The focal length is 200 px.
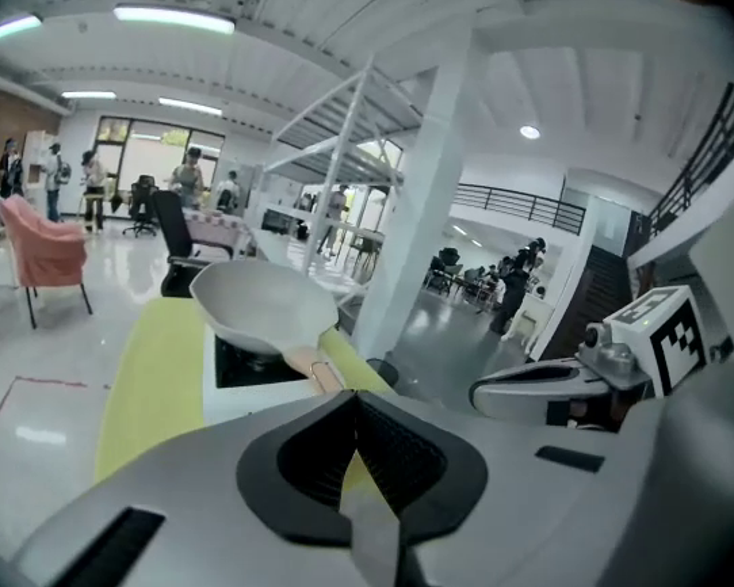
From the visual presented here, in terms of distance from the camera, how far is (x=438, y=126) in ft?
3.087

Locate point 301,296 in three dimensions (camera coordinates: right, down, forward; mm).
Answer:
(-172, 7, 520)

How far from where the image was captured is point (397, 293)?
1194 mm

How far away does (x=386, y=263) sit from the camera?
3.970 ft

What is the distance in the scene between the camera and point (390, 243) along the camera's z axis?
1.192 meters

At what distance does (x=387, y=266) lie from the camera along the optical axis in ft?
3.955

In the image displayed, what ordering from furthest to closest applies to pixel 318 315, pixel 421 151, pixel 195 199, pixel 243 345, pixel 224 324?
pixel 195 199 > pixel 421 151 > pixel 318 315 > pixel 224 324 > pixel 243 345

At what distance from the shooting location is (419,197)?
41.31 inches

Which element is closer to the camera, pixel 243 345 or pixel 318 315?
pixel 243 345

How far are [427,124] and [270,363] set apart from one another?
4.640 feet

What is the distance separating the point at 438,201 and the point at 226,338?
115.2 centimetres

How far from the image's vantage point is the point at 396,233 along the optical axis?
1.163m

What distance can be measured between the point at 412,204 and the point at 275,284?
0.897m

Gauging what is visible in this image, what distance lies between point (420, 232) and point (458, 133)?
625mm

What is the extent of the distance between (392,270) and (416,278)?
0.552 feet

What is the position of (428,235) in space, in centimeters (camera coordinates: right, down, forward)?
(35.4, -33.2, 112.9)

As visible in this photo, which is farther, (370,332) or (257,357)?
(370,332)

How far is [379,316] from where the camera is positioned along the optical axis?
124.1cm

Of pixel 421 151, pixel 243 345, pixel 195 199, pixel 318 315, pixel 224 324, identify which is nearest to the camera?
pixel 243 345

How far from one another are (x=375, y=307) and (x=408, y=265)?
0.328 m

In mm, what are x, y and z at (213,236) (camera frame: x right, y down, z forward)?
(-1662, -624, 1847)

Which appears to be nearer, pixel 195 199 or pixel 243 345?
pixel 243 345

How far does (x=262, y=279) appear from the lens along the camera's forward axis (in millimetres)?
491
